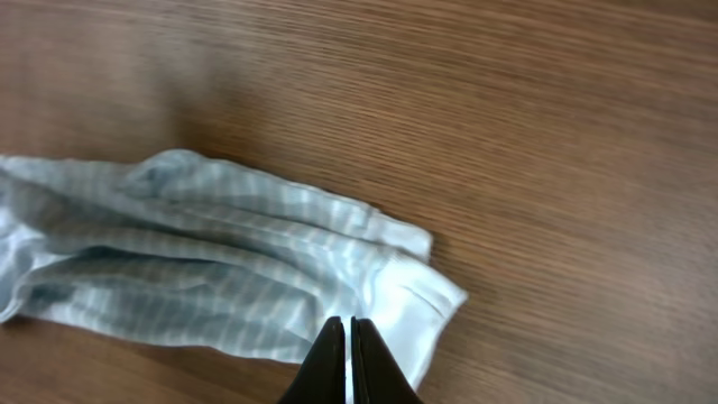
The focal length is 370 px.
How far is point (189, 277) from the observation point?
0.19 m

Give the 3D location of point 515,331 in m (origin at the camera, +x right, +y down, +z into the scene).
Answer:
(0.076, 0.062, 0.172)

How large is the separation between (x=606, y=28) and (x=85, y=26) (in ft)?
0.86

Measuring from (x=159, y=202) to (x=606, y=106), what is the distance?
221 millimetres

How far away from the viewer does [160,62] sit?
19.3 cm

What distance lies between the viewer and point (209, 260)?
0.19 m

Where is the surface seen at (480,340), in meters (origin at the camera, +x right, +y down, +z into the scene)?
(0.060, 0.068, 0.175)

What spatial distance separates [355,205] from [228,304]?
3.24 inches

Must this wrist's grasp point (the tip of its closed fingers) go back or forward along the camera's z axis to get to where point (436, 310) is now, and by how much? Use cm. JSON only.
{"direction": "forward", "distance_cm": 7.3}

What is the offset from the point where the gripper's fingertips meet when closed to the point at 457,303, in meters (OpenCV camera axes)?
(0.047, 0.013, 0.073)

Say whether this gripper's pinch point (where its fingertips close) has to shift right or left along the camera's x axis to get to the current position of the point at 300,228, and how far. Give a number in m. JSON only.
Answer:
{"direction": "left", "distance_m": 0.027}

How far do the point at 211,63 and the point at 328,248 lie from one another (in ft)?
0.37

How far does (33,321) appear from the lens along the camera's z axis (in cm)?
22.0

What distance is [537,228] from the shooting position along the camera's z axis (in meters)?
0.17

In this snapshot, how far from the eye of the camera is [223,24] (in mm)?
186

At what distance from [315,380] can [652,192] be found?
0.17 meters

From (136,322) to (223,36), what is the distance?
159 mm

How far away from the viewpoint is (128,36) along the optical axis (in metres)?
0.20

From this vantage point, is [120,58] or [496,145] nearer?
[496,145]

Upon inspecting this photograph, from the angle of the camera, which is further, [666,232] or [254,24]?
[254,24]

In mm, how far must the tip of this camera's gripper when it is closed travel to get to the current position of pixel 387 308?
79

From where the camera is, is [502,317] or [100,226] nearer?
[502,317]

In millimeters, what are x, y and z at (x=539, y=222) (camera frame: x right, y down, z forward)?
(84, 10, 167)

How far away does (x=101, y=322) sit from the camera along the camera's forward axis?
0.20m

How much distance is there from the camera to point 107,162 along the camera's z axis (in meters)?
0.20
